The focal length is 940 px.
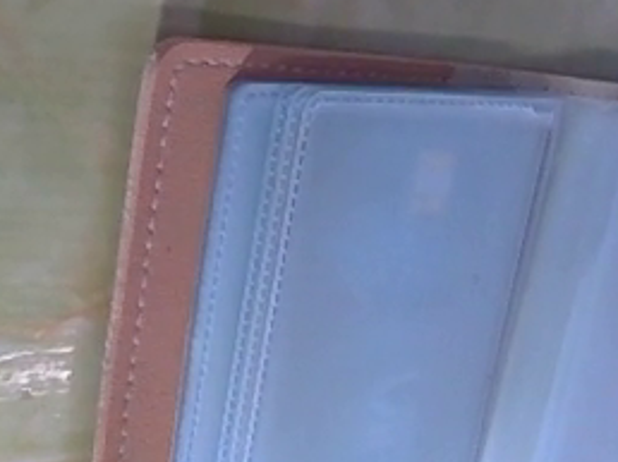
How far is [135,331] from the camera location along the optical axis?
5.36 inches

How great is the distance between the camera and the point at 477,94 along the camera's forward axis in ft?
0.507

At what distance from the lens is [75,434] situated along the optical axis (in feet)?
0.464

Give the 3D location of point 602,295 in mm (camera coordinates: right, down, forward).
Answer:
(56, 12, 191)

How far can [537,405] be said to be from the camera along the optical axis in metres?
0.190

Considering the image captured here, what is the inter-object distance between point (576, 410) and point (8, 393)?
11.7cm

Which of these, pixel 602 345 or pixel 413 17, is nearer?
pixel 413 17

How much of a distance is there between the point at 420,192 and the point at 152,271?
0.148 ft

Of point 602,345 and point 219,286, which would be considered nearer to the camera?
point 219,286

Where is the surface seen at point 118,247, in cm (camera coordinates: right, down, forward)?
(-2.8, 0.2, 13.6)

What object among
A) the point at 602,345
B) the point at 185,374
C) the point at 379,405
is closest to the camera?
the point at 185,374

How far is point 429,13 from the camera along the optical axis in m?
0.159

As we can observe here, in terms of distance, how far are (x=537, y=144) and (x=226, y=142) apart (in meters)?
0.059

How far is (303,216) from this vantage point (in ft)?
0.461

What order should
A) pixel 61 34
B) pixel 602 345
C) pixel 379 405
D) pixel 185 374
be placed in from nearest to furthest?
pixel 61 34
pixel 185 374
pixel 379 405
pixel 602 345

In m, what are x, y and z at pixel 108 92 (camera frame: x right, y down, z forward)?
(-0.028, -0.019, 0.127)

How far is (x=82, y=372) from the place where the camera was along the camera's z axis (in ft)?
0.455

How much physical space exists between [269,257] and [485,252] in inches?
1.71

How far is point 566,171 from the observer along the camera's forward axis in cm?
17.3

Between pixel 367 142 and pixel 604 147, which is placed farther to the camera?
pixel 604 147

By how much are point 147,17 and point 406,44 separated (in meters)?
0.049

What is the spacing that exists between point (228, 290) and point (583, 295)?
0.080 meters

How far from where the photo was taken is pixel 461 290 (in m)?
0.165
